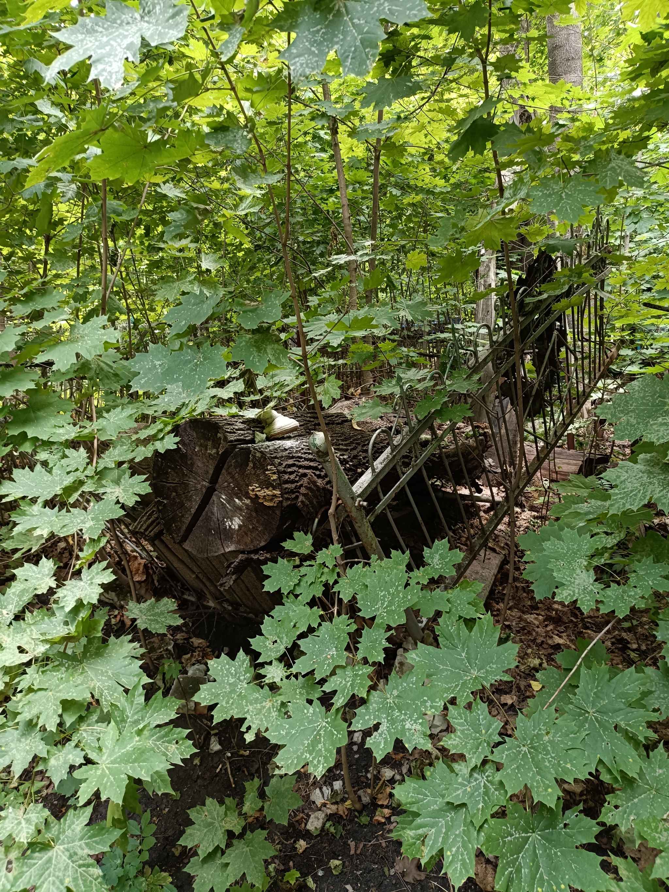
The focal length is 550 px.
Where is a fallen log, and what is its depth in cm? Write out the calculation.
Pixel: (203, 474)
Edge pixels: (159, 513), (341, 413)
Apparent size = √((341 - 159)² + (513 - 413)²) = 208 px
Physical size ≈ 77.3 cm
Depth = focal length · physical size / apparent size = 550 · 77.3 / 208 = 204.4 cm
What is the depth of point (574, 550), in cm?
145.6
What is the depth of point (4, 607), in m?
1.500
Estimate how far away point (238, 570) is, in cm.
208.9
